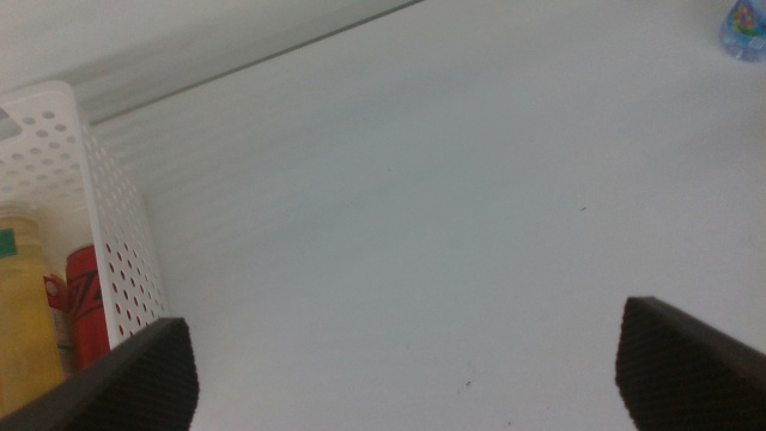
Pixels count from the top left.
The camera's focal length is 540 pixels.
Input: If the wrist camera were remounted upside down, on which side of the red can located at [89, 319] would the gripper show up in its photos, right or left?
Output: left
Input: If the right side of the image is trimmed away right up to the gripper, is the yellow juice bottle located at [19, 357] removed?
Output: no
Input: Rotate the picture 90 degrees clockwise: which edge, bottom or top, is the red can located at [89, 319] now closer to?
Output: top
